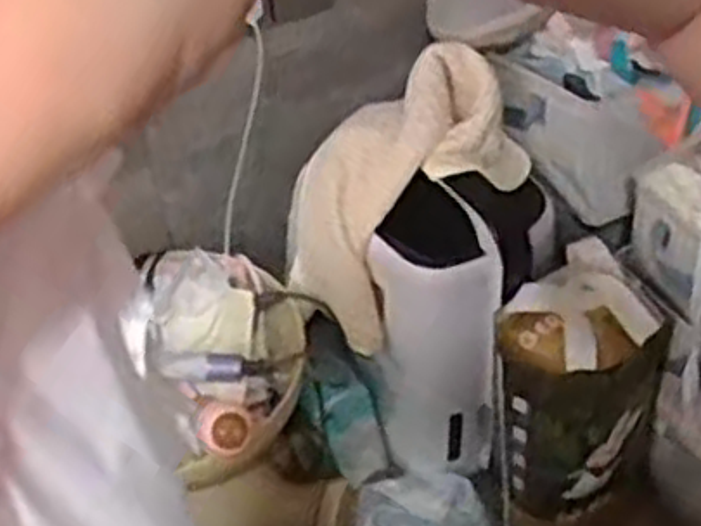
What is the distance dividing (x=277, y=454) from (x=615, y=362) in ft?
1.877

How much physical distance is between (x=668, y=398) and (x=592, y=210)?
25.9 centimetres

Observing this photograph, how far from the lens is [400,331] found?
1.411 metres

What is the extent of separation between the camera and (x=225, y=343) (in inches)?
57.26

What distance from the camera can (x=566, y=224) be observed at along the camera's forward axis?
144.2cm

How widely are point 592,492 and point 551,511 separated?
0.204 ft

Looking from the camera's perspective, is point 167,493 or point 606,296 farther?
point 606,296

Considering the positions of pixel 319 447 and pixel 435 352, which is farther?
pixel 319 447

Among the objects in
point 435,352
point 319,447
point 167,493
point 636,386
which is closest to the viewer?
point 167,493

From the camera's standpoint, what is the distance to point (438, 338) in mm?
1397

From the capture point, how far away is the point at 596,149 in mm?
1338

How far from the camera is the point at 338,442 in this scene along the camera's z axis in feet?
5.287

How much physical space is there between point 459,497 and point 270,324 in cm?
38.7

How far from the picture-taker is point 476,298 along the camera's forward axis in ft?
4.346

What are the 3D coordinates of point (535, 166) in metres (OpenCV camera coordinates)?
(0.237, -0.122, 1.395)

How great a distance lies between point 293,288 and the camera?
148.8 cm

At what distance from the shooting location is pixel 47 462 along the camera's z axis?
0.719ft

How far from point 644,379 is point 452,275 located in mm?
260

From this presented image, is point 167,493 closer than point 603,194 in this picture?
Yes

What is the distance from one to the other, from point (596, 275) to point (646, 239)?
8.8 cm

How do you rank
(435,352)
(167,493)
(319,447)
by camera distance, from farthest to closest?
(319,447) > (435,352) > (167,493)

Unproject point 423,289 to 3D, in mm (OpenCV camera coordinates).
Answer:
(90, 34, 1348)

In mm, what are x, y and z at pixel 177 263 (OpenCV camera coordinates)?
(-229, 2, 1460)
